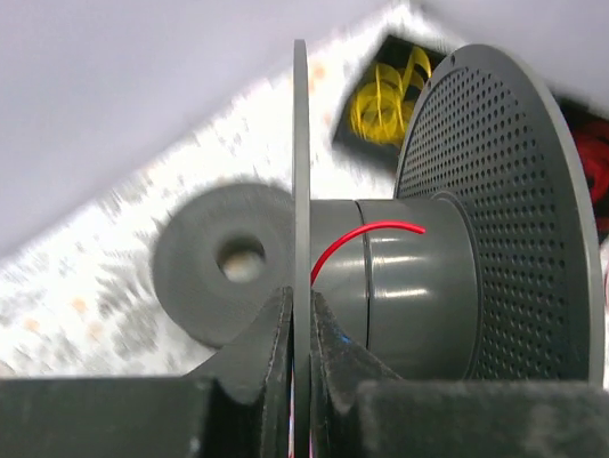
the surface at 359,296 distance from the surface at 169,199 ... 49.5 cm
farther object (the surface at 224,17 | the surface at 467,122) ... the surface at 224,17
distance the surface at 570,41 to the surface at 224,17 ... 47.9 cm
lens-to-surface at 359,296 distance ... 15.7 cm
